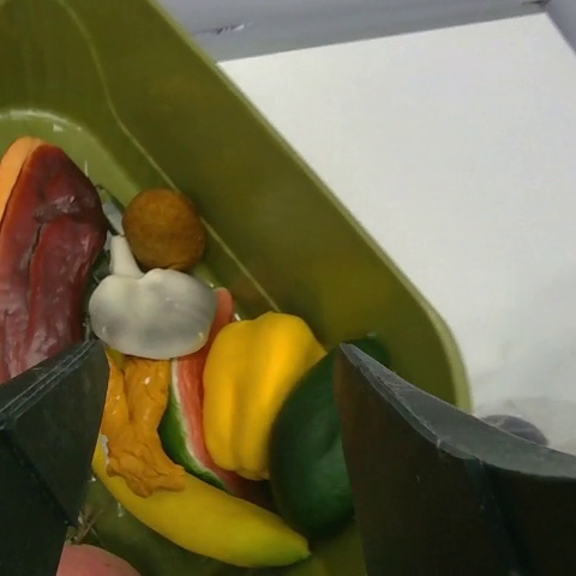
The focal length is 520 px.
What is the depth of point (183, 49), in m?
0.273
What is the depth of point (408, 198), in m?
0.486
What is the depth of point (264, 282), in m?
0.340
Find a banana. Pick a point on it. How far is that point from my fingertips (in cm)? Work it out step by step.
Where the fingertips would meet: at (217, 352), depth ≈ 14.9 cm
Banana: at (207, 521), depth ≈ 26.1 cm
Ahead = object depth - fingertip depth = 26.1 - 14.9 = 11.2 cm
Right of the fingertips ≈ -0.9 cm
Down from the fingertips ≈ 9.8 cm
Total distance = sqrt(ahead^2 + right^2 + down^2) = sqrt(11.2^2 + (-0.9)^2 + 9.8^2) = 14.9 cm
